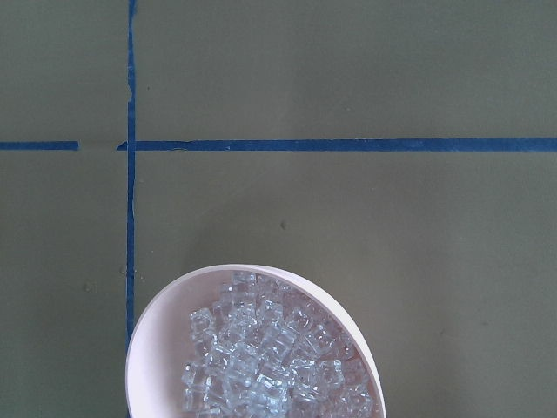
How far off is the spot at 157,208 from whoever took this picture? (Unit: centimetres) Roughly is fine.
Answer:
Somewhere near 42 centimeters.
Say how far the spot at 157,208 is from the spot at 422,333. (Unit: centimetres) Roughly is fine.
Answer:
About 28 centimeters apart.
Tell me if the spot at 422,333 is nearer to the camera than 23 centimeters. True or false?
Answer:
false
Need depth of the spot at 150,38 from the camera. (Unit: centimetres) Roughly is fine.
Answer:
Roughly 41 centimeters.
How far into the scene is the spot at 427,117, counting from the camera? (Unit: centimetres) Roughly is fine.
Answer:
Roughly 32 centimeters.
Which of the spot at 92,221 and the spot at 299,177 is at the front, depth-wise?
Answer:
That would be the spot at 299,177.
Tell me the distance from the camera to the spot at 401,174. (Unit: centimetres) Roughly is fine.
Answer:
About 33 centimeters.
